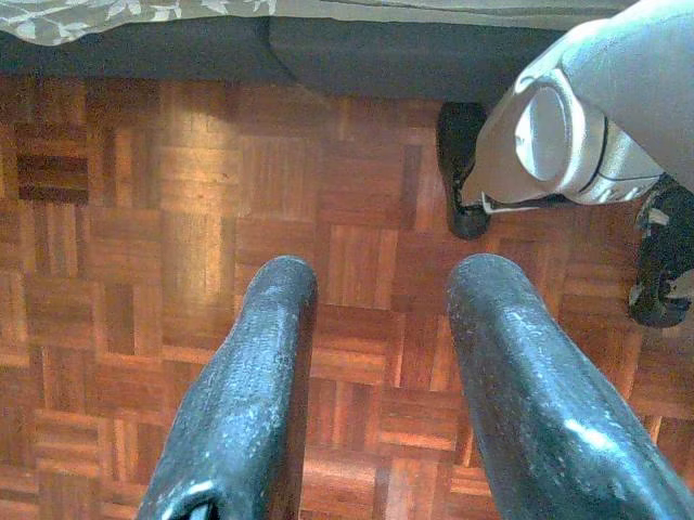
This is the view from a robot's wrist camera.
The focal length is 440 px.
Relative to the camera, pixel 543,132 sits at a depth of 0.291 m.
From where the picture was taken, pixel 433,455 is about 0.769 m away.
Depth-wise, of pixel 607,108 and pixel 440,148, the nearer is pixel 607,108.
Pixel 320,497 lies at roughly 0.816 m from the camera.
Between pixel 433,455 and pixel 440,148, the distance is 0.524 m.
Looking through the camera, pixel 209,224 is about 0.741 m away.
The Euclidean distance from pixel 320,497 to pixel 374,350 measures 0.316 m.
